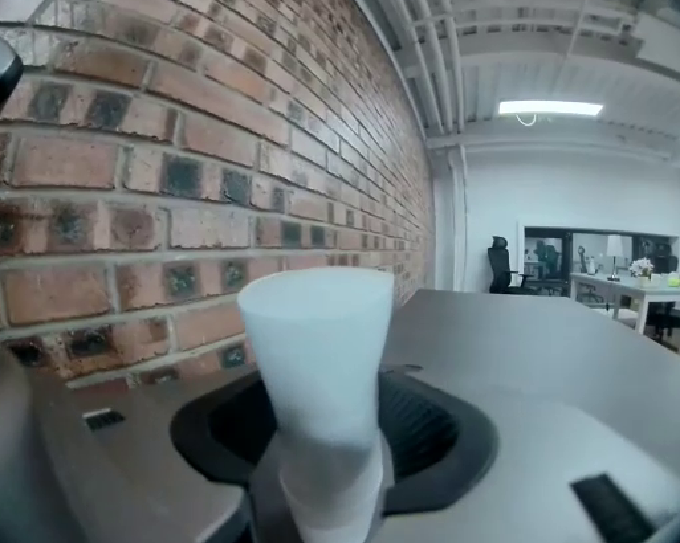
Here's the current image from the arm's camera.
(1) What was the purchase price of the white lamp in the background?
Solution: The photo cannot tell its price.
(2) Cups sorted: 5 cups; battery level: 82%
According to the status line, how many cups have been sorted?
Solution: Five cups have been sorted.
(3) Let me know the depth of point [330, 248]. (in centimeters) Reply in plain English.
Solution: Roughly 46 cm.
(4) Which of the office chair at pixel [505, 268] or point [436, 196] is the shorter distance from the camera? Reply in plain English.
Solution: The nearer one is the office chair at pixel [505, 268].
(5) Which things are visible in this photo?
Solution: A brick wall, a translucent white cup-like object, a grey surface, office chairs, a white table, a lamp and a ceiling light.
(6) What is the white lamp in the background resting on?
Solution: The white lamp is on the white table.
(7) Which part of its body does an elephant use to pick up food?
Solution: Its trunk.
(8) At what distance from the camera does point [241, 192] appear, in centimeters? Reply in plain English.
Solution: It's roughly 25 cm from the lens.
